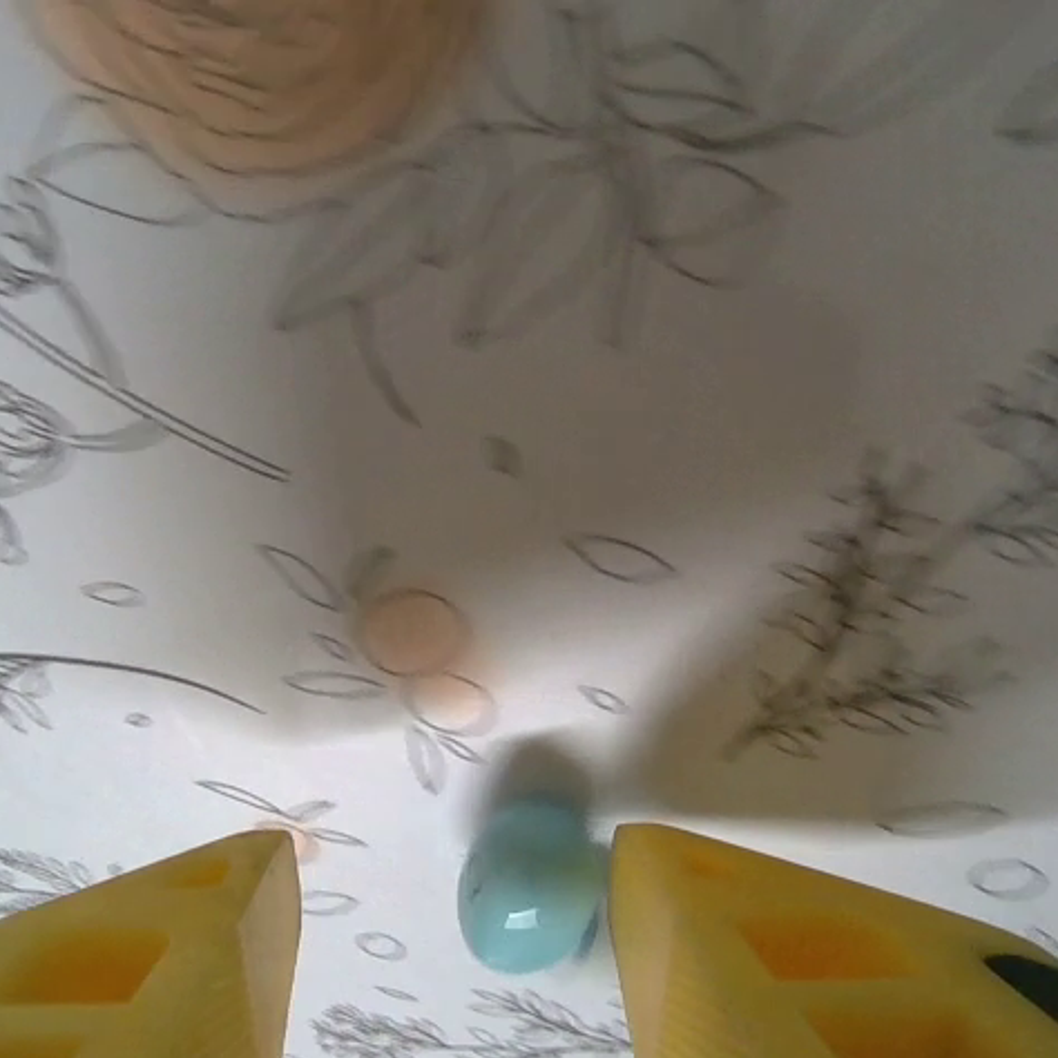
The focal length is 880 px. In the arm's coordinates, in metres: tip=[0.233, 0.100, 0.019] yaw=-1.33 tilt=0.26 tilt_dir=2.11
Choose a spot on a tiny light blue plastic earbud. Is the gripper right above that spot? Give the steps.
Tiny light blue plastic earbud: pixel (534, 876)
Going straight down, the gripper lands at: (472, 805)
Error right in the picture ≈ 0.009 m
Error up in the picture ≈ -0.003 m
Picture right, in the arm's axes = (cos(yaw), sin(yaw)) = (cos(-1.33), sin(-1.33)) = (0.238, -0.971)
Picture up, in the arm's axes = (-sin(yaw), cos(yaw)) = (0.971, 0.238)
Move = error right · picture right + error up · picture up = 0.009 · (0.238, -0.971) + (-0.003) · (0.971, 0.238) = (-0.001, -0.009) m
Target = tip + move = (0.233, 0.100) + (-0.001, -0.009) = (0.232, 0.091) m
Length of the move = √((-0.001)² + (-0.009)²) = 0.009 m
Lined up (within 0.02 m)? 0.009 < 0.02, so yes
